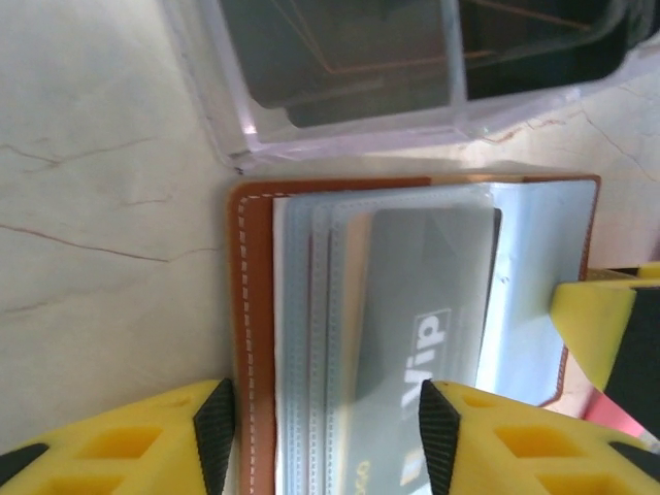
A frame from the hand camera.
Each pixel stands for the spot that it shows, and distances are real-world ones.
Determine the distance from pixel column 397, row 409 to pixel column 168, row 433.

0.067 m

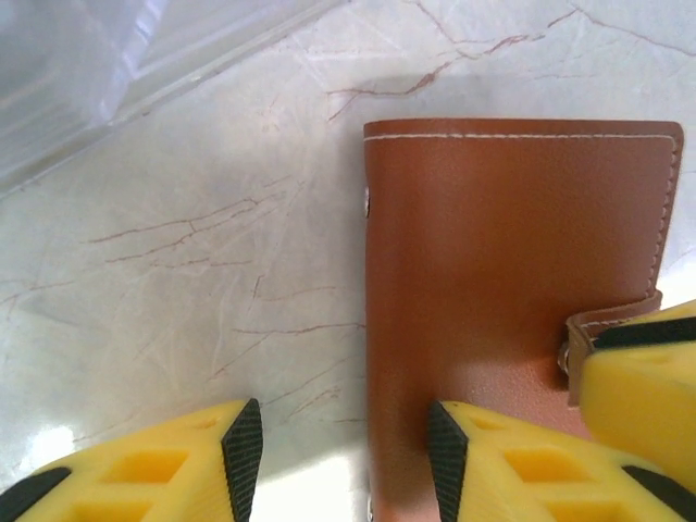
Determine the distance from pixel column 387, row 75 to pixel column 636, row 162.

0.058 m

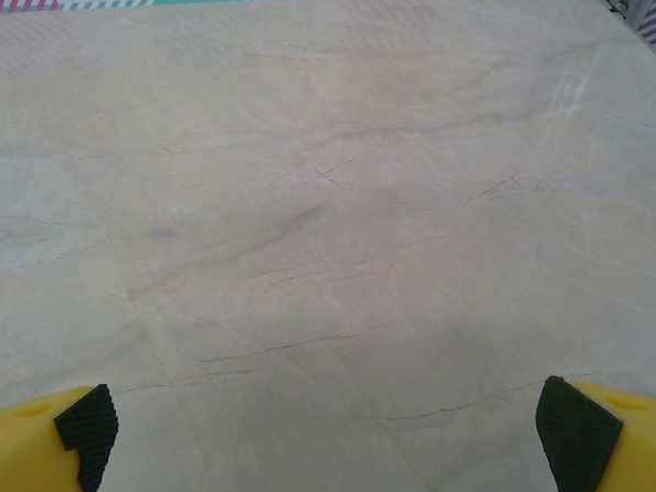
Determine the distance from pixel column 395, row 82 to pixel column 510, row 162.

0.097 m

